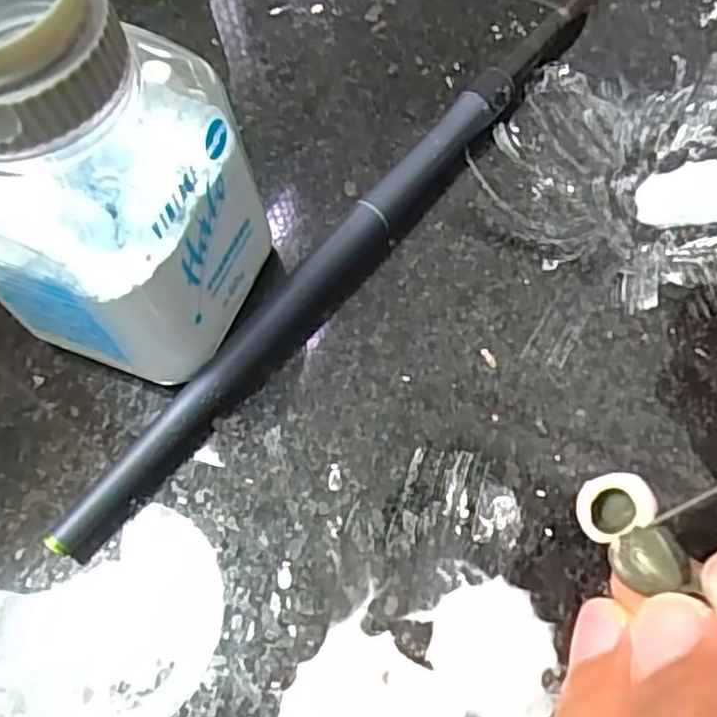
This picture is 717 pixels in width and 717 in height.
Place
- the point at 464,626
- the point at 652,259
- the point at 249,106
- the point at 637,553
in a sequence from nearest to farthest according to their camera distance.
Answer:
the point at 637,553, the point at 464,626, the point at 652,259, the point at 249,106

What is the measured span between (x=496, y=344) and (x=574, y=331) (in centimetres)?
1.5

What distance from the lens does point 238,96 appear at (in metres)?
0.18

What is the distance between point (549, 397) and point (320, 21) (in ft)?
0.37

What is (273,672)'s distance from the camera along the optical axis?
0.12 metres

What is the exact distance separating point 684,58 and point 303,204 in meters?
0.09

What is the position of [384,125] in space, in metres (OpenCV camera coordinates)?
(0.006, -0.053, 0.170)

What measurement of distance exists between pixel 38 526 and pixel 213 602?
0.117 feet

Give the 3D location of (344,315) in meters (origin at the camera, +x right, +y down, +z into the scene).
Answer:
(-0.003, -0.009, 0.149)

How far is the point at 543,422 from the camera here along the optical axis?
136mm

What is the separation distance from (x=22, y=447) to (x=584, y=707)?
10.6cm

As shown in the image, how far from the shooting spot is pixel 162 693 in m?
0.12

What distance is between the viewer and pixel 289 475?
13.6 cm

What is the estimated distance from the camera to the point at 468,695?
0.386 feet

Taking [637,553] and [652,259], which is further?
[652,259]

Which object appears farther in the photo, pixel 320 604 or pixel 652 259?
pixel 652 259

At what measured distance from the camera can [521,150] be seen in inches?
6.44

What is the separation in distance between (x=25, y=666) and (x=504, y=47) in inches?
6.37

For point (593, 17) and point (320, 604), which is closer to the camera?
point (320, 604)

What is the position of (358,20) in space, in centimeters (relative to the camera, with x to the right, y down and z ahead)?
(0.0, -8.4, 18.6)

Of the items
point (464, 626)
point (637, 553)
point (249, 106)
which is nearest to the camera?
point (637, 553)

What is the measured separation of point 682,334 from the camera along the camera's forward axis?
0.463 feet

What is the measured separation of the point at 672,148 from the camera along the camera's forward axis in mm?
161
